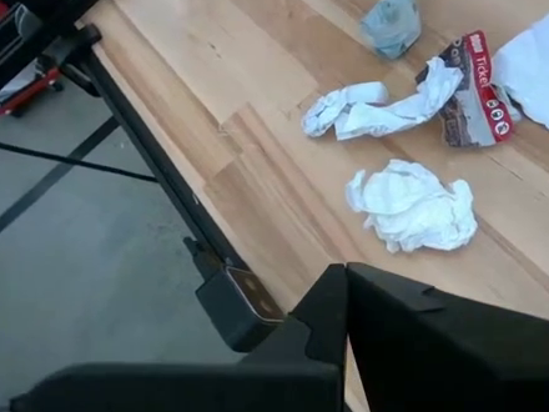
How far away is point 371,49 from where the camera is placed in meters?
0.321

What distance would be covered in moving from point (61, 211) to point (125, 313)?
52.4 cm

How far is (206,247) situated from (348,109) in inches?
5.65

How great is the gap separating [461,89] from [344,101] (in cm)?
8.0

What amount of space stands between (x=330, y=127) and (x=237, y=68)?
0.115m

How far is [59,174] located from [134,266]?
0.575 meters

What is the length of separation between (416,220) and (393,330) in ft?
0.621

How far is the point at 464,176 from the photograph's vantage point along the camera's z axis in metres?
0.260

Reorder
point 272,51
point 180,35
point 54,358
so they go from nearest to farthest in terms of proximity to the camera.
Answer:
point 272,51 → point 180,35 → point 54,358

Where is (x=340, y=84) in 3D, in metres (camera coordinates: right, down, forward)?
(0.053, -0.098, 0.322)

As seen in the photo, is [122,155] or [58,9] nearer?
[58,9]

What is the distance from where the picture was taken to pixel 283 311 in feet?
0.906

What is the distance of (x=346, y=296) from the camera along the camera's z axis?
8.2cm

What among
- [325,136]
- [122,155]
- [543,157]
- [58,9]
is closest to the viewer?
[543,157]

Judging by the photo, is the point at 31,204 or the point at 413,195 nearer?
the point at 413,195

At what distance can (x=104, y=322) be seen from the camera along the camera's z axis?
1.319 meters

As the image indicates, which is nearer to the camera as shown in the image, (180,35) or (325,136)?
(325,136)

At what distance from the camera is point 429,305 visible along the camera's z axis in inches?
2.63

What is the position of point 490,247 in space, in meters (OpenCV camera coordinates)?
(0.134, 0.026, 0.239)

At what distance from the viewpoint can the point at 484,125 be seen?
25.5 cm

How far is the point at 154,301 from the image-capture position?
128.1 cm

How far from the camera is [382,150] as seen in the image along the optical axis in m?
0.288

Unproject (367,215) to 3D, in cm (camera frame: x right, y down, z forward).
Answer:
(6.5, 0.7, 27.6)
